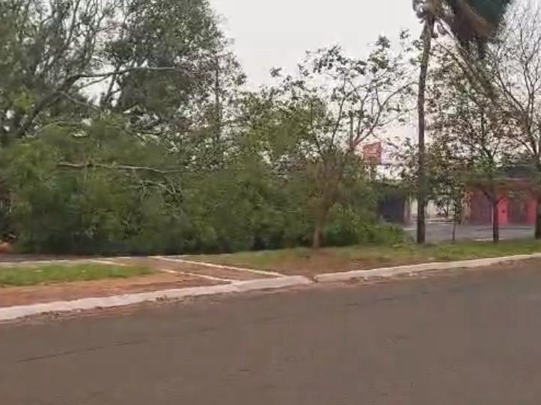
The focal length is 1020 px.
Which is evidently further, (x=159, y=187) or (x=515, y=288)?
(x=159, y=187)

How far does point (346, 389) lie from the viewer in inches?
307

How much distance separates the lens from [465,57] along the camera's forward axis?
2711 cm

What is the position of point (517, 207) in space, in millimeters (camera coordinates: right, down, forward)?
(7894, 156, 32568)

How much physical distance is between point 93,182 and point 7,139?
745cm

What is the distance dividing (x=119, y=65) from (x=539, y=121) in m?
17.8

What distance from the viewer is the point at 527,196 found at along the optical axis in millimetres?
28045

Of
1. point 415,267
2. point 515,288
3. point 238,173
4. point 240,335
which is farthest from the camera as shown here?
point 238,173

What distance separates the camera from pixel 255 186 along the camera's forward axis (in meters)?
25.6

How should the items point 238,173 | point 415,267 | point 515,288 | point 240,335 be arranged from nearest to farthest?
1. point 240,335
2. point 515,288
3. point 415,267
4. point 238,173

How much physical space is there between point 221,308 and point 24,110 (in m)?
21.0

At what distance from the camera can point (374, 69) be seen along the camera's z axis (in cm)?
2200

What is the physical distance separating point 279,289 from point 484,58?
1322 cm

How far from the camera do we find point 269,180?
2528 cm

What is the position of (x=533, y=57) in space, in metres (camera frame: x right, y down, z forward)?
(7.49, -4.13, 29.05)

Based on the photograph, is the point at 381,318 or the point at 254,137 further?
the point at 254,137

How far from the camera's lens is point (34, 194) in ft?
84.3

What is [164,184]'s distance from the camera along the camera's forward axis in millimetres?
26150

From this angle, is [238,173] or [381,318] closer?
[381,318]

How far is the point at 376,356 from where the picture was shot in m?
9.50

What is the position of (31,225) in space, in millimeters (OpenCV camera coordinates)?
(-6153, 587, 26074)

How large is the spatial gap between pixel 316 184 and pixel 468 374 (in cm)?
1407

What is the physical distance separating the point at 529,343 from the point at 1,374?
522 cm
